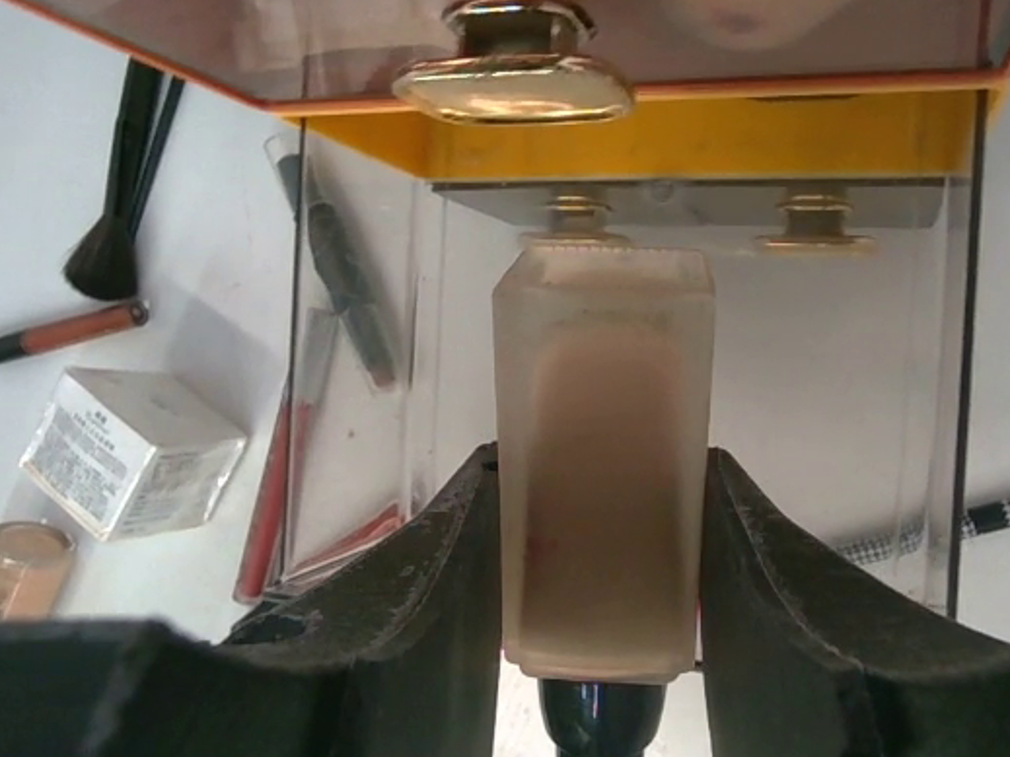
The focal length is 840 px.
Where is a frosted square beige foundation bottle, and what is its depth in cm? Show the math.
Location: (604, 306)
Opposite edges: (604, 246), (604, 680)
Size in the image = 680 - 246 = 434 px
Physical size ≈ 6.8 cm
Depth = focal length × physical size / size in the image = 840 × 6.8 / 434 = 13.2 cm
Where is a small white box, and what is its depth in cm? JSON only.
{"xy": [135, 450], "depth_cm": 32.2}
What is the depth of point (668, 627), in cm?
13.1
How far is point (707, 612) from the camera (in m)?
0.125
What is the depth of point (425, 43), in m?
0.152
